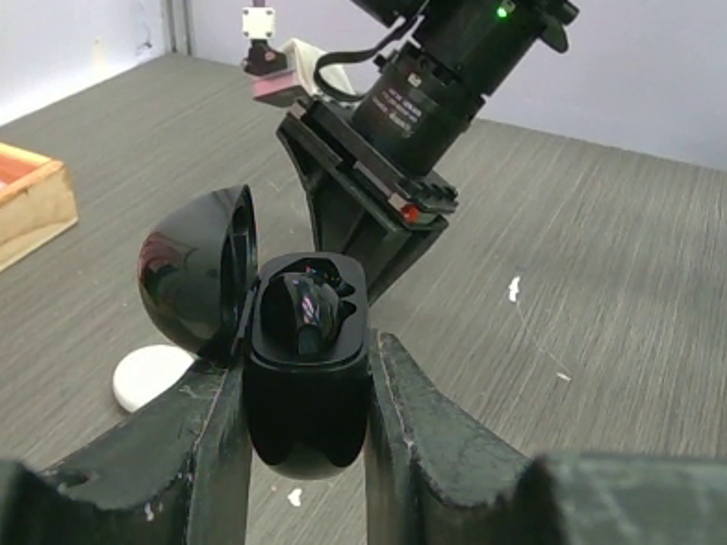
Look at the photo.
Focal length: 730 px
The distance between the lens and the black earbud located at column 310, row 316 is 0.11 m.
The glossy black charging case located at column 308, row 406 appears at a camera distance of 0.11 m.
Between the spot at pixel column 716, row 356 and the spot at pixel column 8, row 34, the greater distance from the camera belongs to the spot at pixel column 8, row 34.
The depth of the spot at pixel column 470, row 284 is 0.53 m.
